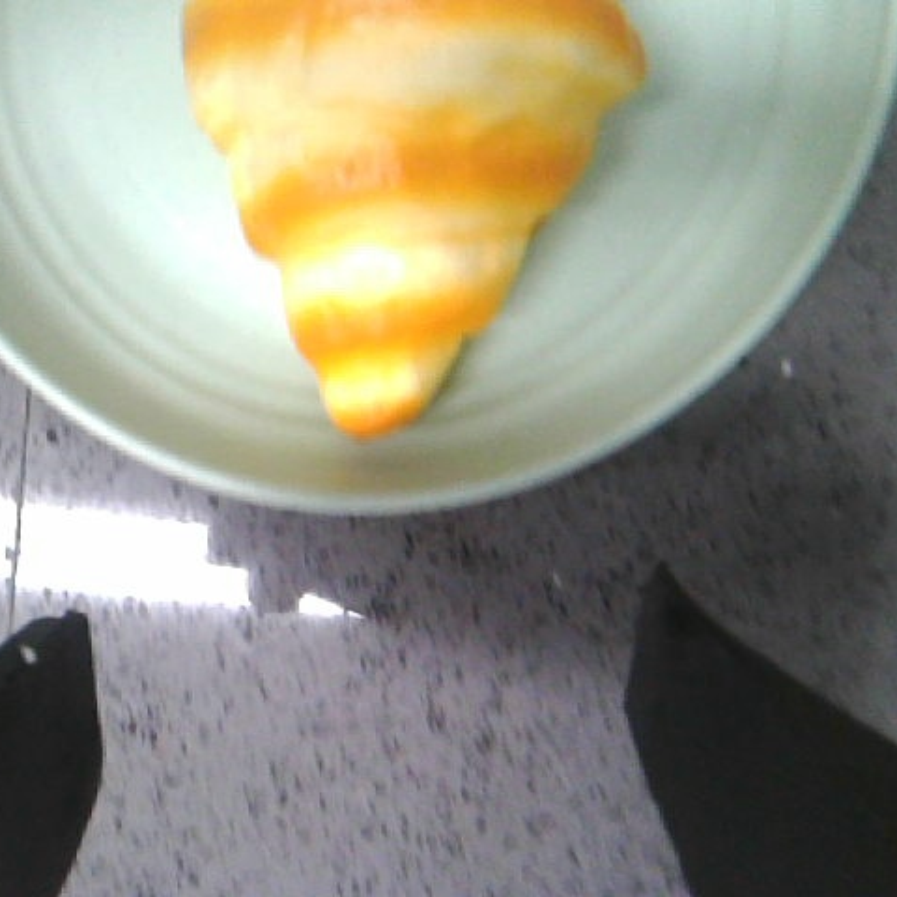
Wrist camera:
Going by the hand-eye camera, the hand must shift toward the bread at (402, 139) up.
The depth of the bread at (402, 139) is 15.4 centimetres.
